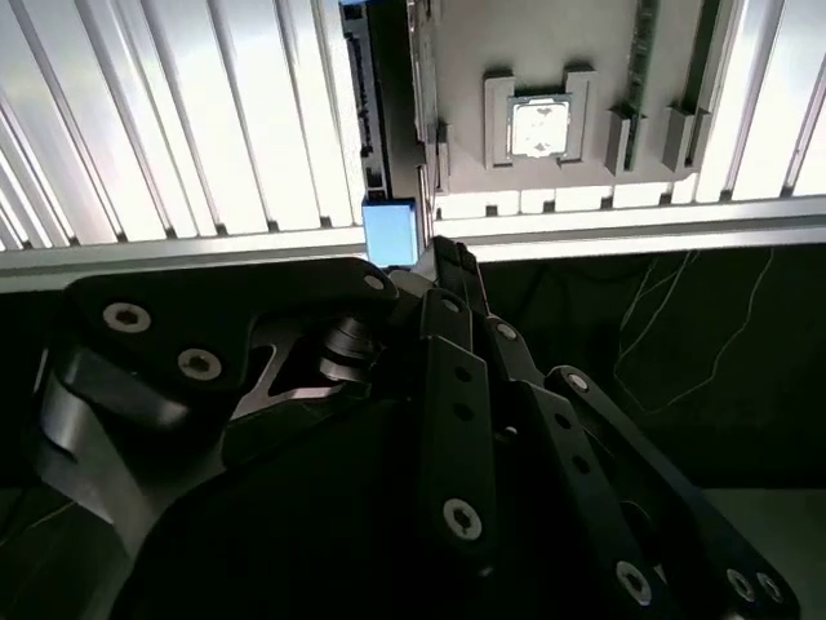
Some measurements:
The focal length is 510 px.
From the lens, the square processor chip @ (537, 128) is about 12.1 inches away.
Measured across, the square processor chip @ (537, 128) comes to 1.4 inches.
